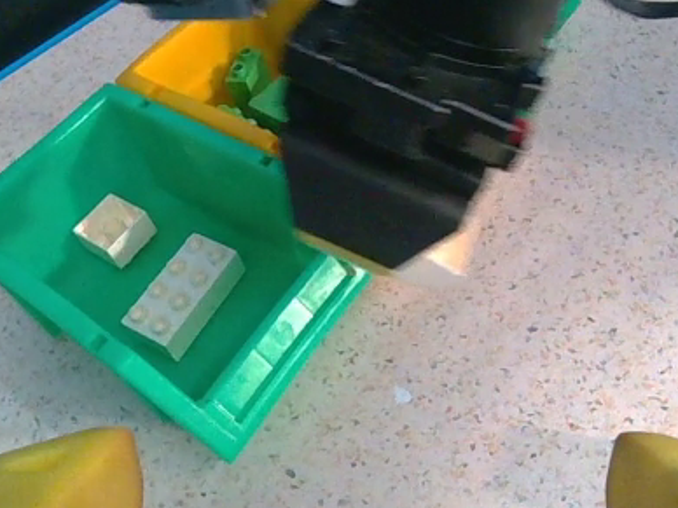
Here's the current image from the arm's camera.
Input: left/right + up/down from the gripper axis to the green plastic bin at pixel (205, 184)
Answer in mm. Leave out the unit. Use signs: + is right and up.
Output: (-94, -83)
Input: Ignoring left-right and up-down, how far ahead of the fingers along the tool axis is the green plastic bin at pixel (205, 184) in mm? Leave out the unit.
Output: 280
